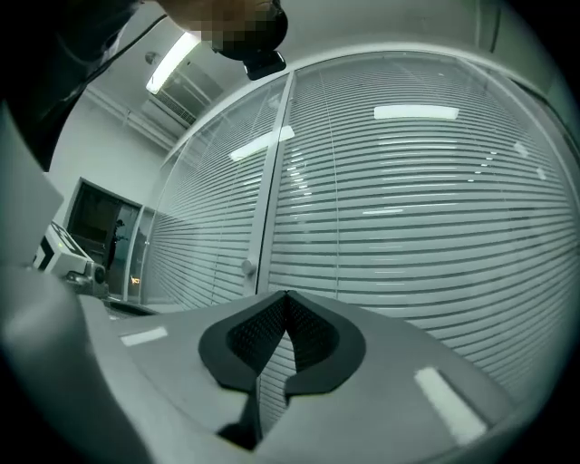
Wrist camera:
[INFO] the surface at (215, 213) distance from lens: 0.465 metres
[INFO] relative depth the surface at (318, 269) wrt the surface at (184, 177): -0.479 metres
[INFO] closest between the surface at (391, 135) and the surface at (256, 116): the surface at (391, 135)
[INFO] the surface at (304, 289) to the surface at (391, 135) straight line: 0.426 metres
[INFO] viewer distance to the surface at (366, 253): 0.229 metres
